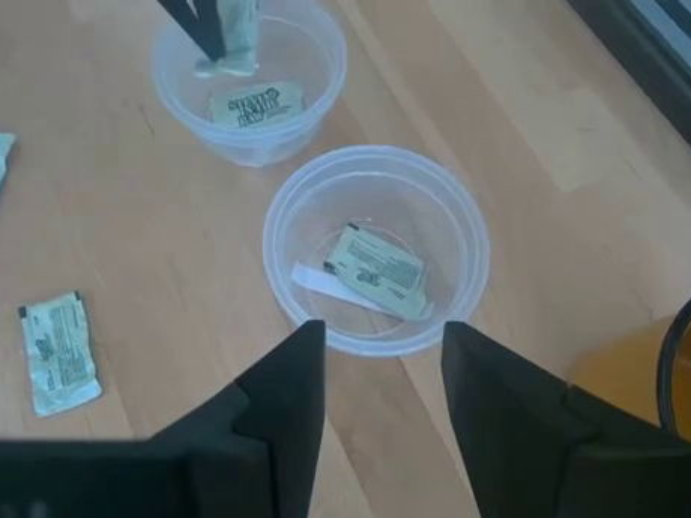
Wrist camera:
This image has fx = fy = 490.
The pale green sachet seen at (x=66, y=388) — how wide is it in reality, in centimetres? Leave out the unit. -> 3.2
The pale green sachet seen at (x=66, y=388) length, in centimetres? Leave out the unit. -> 5.9
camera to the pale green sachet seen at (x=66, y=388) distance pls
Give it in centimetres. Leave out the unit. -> 24.4
